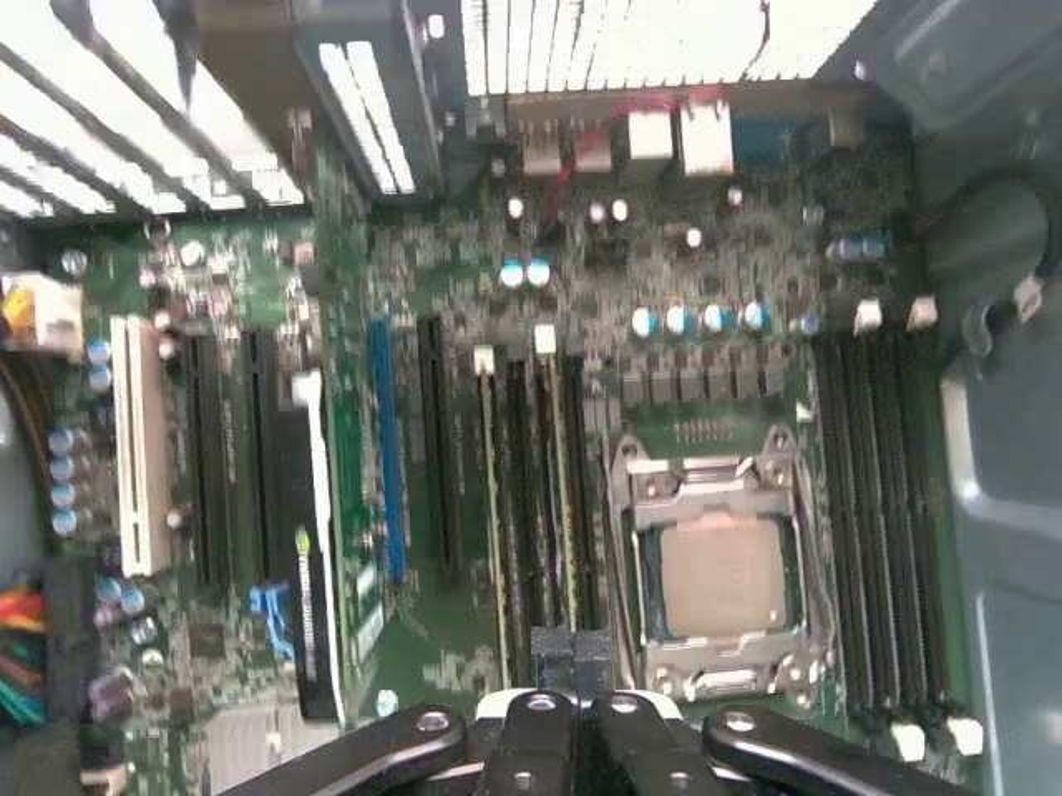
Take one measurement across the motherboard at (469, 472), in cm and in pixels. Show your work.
True span ≈ 31.7 cm
Opposite edges: (53, 500), (939, 442)
Span in pixels = √((939 − 53)² + (500 − 442)²) = 888 px
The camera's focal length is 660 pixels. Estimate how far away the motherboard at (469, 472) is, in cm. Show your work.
Depth = focal length × true span / span in pixels = 660 × 31.7 / 888 = 23.6 cm
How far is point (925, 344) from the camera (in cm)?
24.5
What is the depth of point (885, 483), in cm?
24.1
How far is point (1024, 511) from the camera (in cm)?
21.6
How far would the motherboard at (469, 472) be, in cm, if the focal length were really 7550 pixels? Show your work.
Depth = focal length × true span / span in pixels = 7550 × 31.7 / 888 = 269.5 cm
